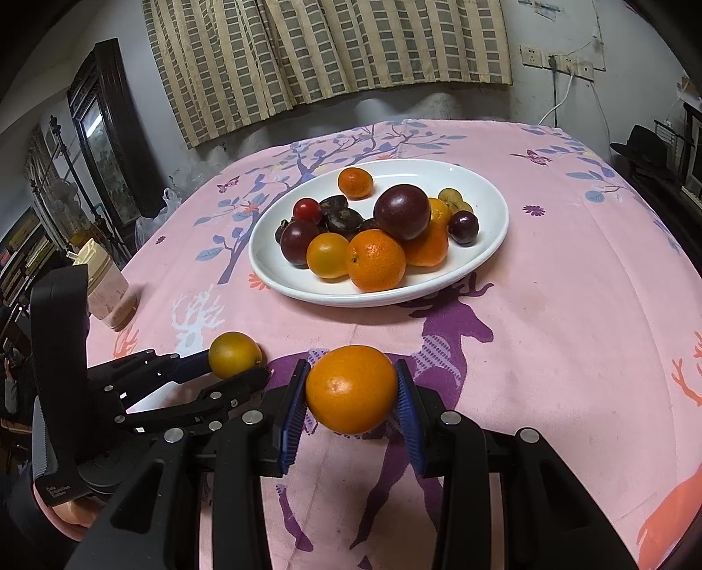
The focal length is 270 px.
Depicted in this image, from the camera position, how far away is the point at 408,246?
0.193 m

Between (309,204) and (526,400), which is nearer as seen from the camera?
(526,400)

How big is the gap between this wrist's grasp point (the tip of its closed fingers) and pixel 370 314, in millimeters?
77

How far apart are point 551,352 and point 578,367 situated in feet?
0.078

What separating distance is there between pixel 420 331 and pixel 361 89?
1.003m

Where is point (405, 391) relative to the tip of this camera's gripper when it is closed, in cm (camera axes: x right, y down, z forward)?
(1.9, -0.1, -3.2)

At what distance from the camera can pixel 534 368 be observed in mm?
137

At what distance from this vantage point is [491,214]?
0.740 ft

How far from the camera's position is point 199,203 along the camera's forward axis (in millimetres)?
496

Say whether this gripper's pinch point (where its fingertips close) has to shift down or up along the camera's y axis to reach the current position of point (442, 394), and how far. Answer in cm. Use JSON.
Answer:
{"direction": "down", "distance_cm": 2.0}

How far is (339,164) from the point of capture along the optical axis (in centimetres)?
42.4

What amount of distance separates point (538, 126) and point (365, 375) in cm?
67.2

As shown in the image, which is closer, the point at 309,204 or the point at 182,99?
the point at 309,204

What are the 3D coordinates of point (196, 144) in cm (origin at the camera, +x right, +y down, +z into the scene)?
(-76.7, -75.5, 100.4)

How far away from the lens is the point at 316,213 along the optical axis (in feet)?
0.818

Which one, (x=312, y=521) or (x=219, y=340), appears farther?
(x=219, y=340)

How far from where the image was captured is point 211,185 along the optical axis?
56.2 centimetres

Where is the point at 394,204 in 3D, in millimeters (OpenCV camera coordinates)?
(28, -62, 169)

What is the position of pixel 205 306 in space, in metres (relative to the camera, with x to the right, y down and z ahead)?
(-0.157, 0.008, 0.258)

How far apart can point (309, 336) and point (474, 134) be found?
0.505m

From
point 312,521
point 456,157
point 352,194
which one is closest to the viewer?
point 312,521

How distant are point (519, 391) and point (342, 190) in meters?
0.289

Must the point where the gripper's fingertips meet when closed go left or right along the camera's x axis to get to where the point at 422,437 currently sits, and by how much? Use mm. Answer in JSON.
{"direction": "right", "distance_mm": 19}

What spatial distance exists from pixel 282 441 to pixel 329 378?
3.3 centimetres

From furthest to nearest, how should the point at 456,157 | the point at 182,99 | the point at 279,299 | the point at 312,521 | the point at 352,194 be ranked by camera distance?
1. the point at 182,99
2. the point at 456,157
3. the point at 352,194
4. the point at 279,299
5. the point at 312,521

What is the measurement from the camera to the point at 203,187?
575 millimetres

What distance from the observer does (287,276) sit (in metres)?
0.237
